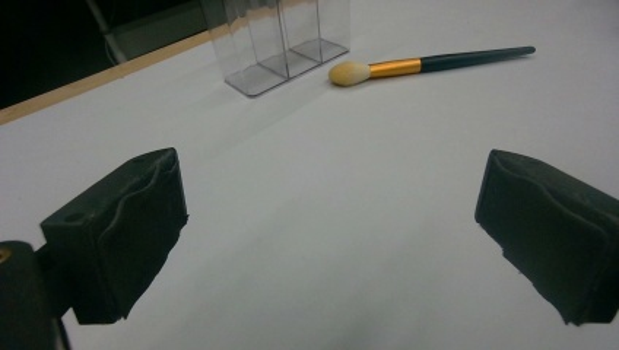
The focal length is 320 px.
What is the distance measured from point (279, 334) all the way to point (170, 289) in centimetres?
6.2

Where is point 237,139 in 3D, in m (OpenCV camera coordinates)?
(-0.056, -0.028, 0.244)

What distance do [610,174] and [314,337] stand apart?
0.191m

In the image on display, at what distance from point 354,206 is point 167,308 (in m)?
0.110

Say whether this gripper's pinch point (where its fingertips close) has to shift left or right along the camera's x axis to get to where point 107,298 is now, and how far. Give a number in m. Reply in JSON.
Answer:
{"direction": "left", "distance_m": 0.050}

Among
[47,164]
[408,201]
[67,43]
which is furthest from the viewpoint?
[67,43]

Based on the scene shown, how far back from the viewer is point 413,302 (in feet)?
0.461

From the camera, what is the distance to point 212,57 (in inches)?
14.45

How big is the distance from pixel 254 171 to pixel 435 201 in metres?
0.116

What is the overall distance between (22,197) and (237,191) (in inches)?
6.16

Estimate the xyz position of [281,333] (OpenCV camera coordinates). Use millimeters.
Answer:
(-12, 69, 137)

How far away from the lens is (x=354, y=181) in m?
0.198

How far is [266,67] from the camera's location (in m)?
0.281

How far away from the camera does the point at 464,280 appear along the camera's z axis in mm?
145

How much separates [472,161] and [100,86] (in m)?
0.374

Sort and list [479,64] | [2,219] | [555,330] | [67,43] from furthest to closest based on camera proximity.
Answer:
1. [67,43]
2. [479,64]
3. [2,219]
4. [555,330]

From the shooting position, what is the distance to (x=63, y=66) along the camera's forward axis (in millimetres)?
1306

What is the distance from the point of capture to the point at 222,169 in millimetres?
219

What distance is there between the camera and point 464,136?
0.717ft

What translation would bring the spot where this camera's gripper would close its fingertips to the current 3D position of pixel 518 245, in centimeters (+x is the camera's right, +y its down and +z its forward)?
(4.0, 1.5, -3.6)

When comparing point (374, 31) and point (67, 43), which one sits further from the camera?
point (67, 43)

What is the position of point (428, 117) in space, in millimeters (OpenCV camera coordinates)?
(90, -44, 239)

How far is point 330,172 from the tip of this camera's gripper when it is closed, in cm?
9.5

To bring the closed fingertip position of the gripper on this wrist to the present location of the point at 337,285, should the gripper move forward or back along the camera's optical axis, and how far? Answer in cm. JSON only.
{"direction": "forward", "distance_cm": 3.9}

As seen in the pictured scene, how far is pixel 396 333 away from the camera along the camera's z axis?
13.2 cm

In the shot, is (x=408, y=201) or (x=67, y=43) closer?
(x=408, y=201)

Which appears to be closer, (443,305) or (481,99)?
(443,305)
